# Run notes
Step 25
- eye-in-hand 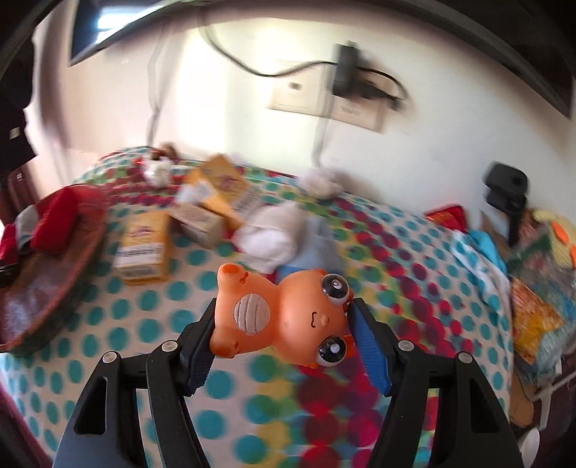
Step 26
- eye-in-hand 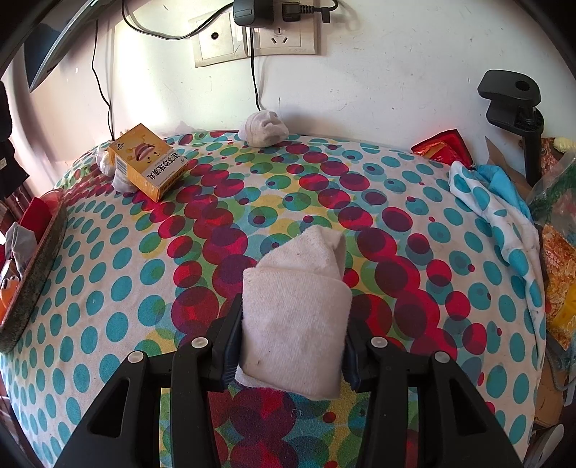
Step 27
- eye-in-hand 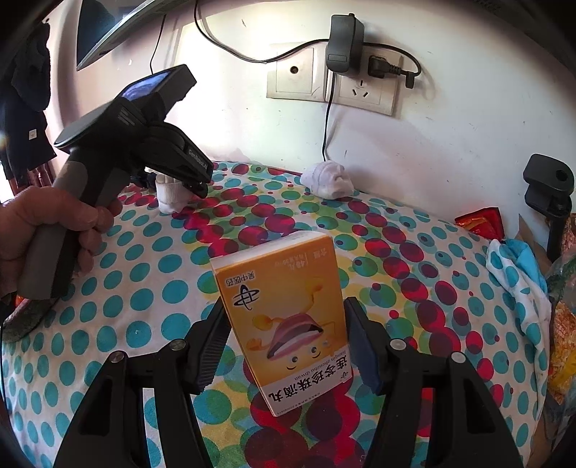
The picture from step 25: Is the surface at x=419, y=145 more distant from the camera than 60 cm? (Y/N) N
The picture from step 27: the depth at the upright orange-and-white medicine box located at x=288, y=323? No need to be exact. about 9 cm
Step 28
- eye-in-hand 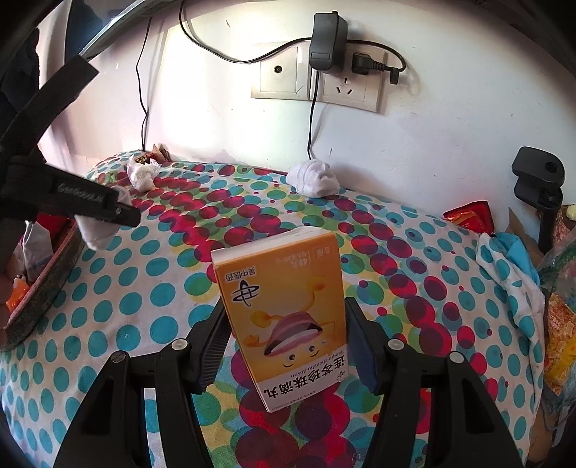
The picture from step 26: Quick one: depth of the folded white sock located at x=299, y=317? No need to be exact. about 8 cm
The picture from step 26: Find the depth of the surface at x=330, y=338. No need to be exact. about 7 cm
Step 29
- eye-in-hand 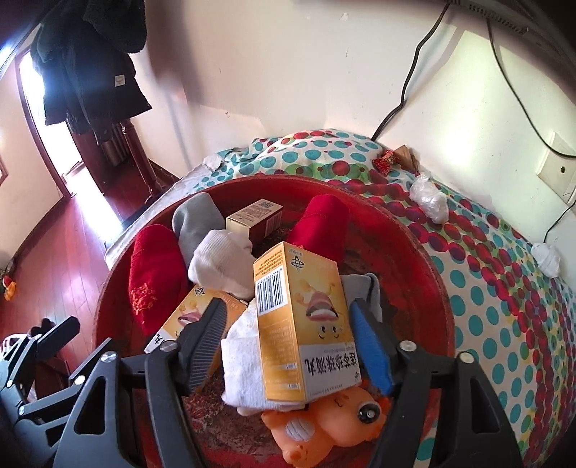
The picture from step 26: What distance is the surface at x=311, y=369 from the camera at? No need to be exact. about 7 cm
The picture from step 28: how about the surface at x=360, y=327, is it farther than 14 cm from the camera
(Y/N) N
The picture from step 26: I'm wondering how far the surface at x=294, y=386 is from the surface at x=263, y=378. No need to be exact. about 1 cm
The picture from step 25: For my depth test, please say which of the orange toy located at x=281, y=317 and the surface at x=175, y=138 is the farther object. the surface at x=175, y=138
